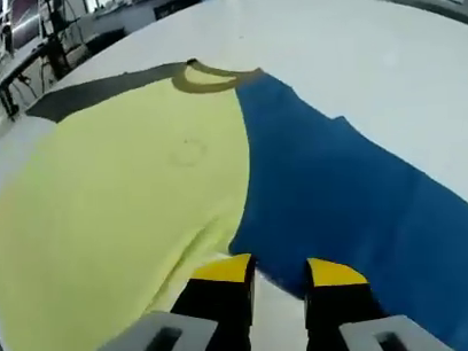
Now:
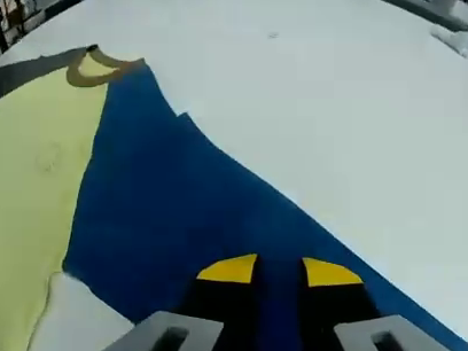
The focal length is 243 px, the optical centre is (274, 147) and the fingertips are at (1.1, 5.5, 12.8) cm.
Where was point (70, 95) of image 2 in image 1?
[188, 101]
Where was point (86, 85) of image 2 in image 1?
[204, 91]
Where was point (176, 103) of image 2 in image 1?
[320, 107]
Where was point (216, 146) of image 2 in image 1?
[372, 142]
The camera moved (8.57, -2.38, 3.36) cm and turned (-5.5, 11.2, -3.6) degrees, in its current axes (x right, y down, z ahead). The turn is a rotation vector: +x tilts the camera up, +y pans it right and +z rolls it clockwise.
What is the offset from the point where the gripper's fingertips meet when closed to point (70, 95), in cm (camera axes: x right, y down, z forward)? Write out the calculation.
Same point in image 1: (188, 101)
Lens distortion: too large to triangulate
Estimated depth ~ 19.3 cm
Right of the camera ~ -22.5 cm
Down from the camera ~ -5.7 cm
Offset = (right, down, depth) - fingertips = (-22.5, -5.7, 19.3) - (1.1, 5.5, 12.8) = (-23.6, -11.2, 6.5) cm
Between the fingers? no
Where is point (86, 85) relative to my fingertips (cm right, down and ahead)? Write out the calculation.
Same point in image 1: (204, 91)
Lens distortion: too large to triangulate
Estimated depth ~ 20.5 cm
Right of the camera ~ -21.0 cm
Down from the camera ~ -6.9 cm
Offset = (right, down, depth) - fingertips = (-21.0, -6.9, 20.5) - (1.1, 5.5, 12.8) = (-22.1, -12.4, 7.7) cm
Between the fingers? no
